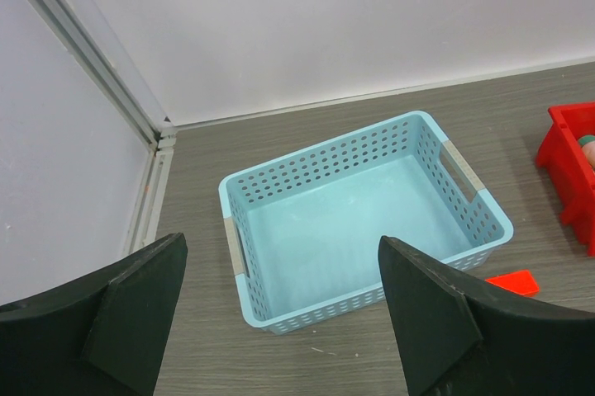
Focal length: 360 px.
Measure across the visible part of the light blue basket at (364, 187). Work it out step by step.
True span ≈ 29.7 cm
Edge pixels: (232, 263), (477, 177)
Span in the image = √((477 − 232)² + (263 − 177)²) = 260 px
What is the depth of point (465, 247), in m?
0.444
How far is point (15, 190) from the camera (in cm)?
42.6
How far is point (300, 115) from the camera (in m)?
0.639
